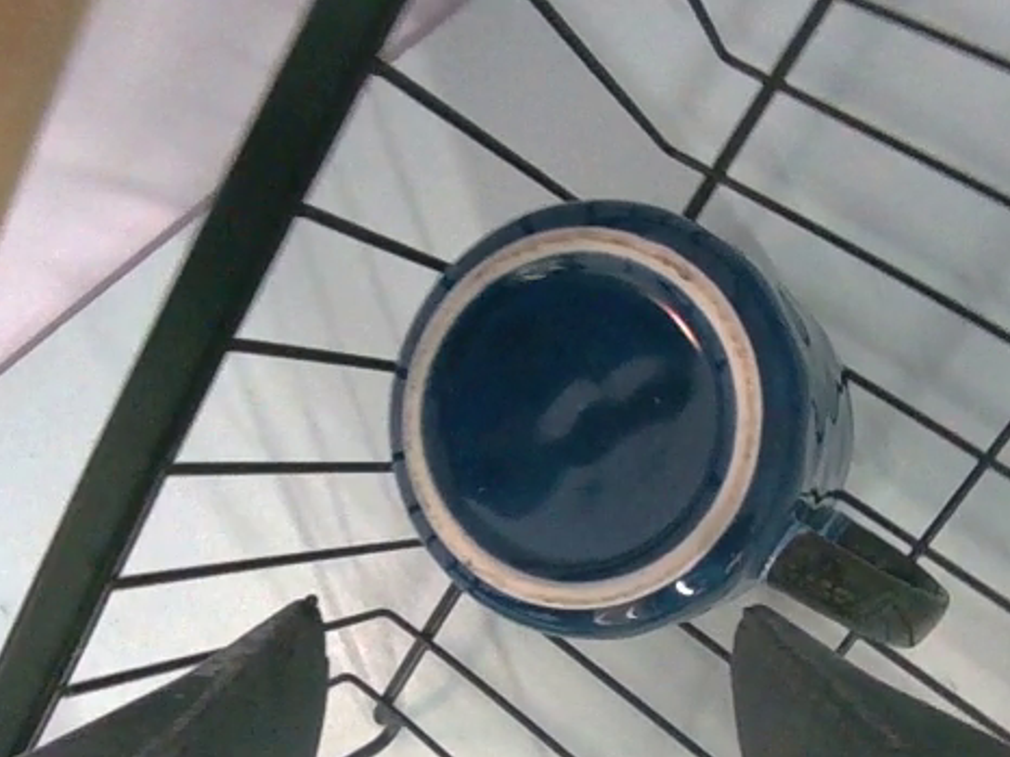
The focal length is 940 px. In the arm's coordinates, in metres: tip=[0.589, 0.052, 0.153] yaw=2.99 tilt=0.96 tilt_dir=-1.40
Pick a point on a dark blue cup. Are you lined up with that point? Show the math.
Dark blue cup: pixel (620, 415)
Spot straight below the gripper: (585, 610)
Gap right in the picture ~ 0.006 m
Gap up in the picture ~ 0.036 m
Picture right, in the arm's axes = (cos(yaw), sin(yaw)) = (cos(2.99), sin(2.99)) = (-0.989, 0.151)
Picture up, in the arm's axes = (-sin(yaw), cos(yaw)) = (-0.151, -0.989)
Move = gap right * picture right + gap up * picture up = 0.006 * (-0.989, 0.151) + 0.036 * (-0.151, -0.989) = (-0.011, -0.035) m
New position = tip + move = (0.589, 0.052) + (-0.011, -0.035) = (0.578, 0.017) m
Length of the move = sqrt((-0.011)**2 + (-0.035)**2) = 0.037 m
Lined up (within 0.02 m)? 0.037 >= 0.02, so no
